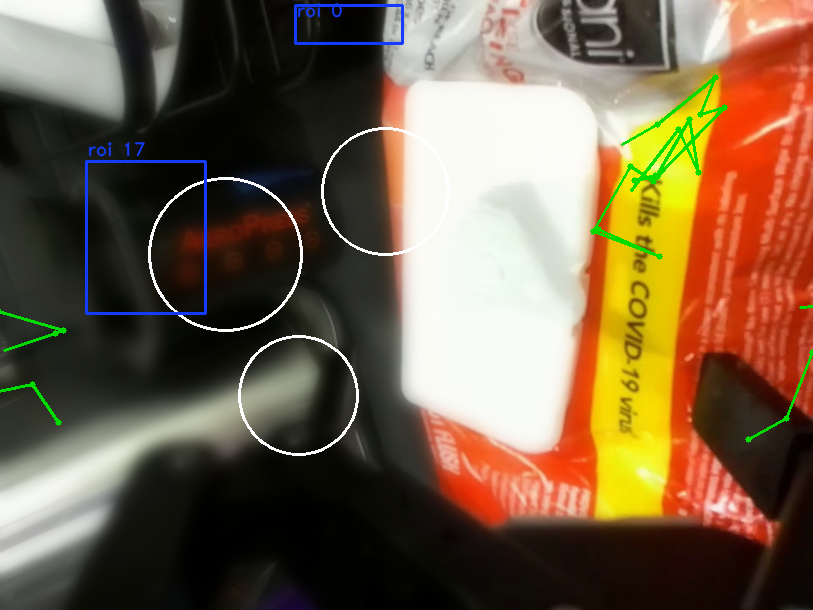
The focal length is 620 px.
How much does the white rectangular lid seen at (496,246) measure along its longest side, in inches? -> 4.3
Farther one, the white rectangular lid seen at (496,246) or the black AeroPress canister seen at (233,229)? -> black AeroPress canister
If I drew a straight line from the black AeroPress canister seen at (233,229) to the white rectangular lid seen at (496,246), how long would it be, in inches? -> 6.9
